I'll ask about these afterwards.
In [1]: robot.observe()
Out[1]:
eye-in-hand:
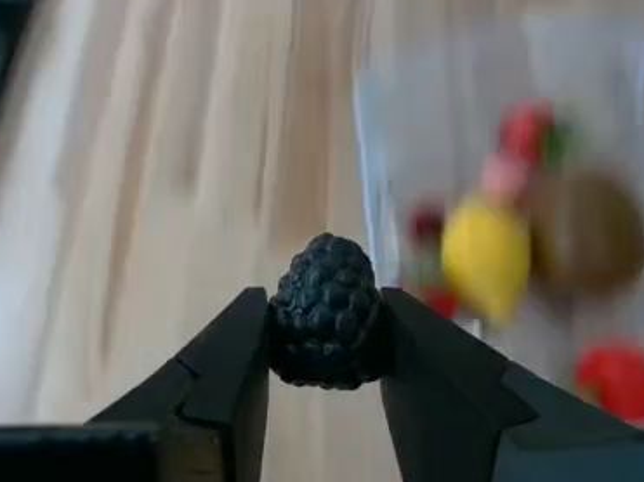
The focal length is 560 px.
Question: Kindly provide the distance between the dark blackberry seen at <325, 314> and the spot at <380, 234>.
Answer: 0.245 m

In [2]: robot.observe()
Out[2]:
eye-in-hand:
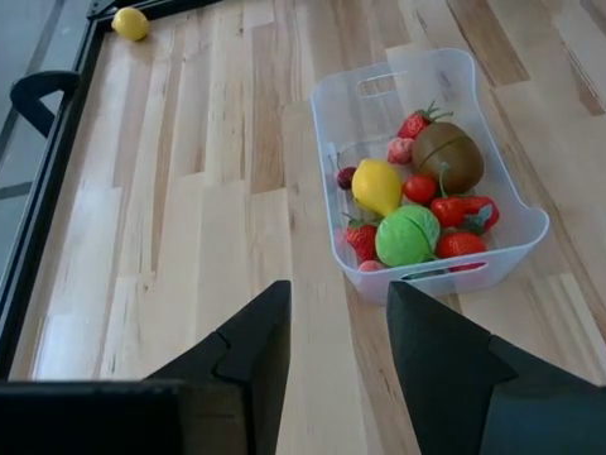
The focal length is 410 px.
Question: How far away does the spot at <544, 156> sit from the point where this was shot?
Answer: 0.360 m

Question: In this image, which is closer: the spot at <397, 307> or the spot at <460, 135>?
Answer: the spot at <397, 307>

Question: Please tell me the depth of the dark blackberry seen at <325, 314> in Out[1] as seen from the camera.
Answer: 0.094 m

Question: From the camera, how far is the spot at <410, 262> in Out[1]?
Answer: 0.326 m

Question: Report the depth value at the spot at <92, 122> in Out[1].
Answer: 0.413 m

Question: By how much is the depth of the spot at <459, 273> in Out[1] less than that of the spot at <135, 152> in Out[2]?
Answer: 0.201 m

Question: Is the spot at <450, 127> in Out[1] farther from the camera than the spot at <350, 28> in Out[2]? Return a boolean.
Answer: false

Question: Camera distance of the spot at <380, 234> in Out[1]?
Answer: 0.336 m

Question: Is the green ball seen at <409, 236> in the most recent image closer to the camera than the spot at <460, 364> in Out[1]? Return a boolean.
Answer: false

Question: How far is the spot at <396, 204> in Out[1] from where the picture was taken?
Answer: 0.342 m

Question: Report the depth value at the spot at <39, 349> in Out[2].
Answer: 0.379 m

